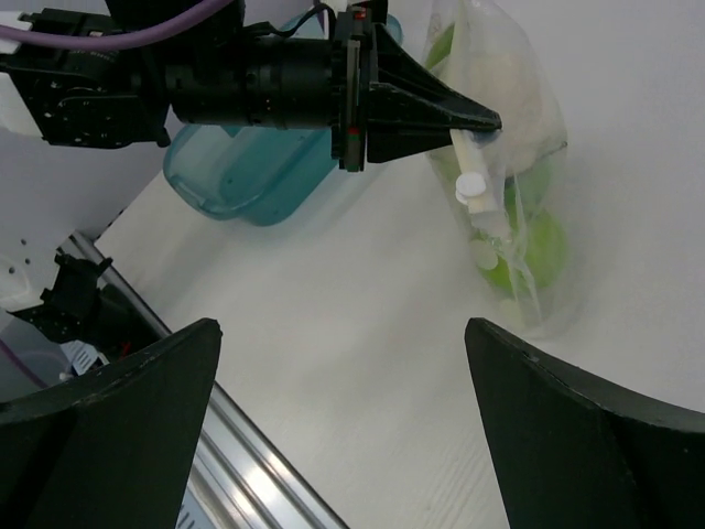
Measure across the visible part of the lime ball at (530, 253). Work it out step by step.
Actual size ≈ 8.6 cm
Opposite edges: (480, 272), (566, 240)
Size in pixels = √((566 − 480)² + (272 − 240)²) = 92 px
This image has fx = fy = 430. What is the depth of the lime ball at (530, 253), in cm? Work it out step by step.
Depth = focal length × actual size / size in pixels = 430 × 8.6 / 92 = 40.2 cm
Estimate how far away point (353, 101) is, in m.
0.25
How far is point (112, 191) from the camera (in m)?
0.81
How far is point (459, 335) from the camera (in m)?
0.42
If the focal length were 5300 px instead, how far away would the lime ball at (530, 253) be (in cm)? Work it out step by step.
Depth = focal length × actual size / size in pixels = 5300 × 8.6 / 92 = 495.4 cm
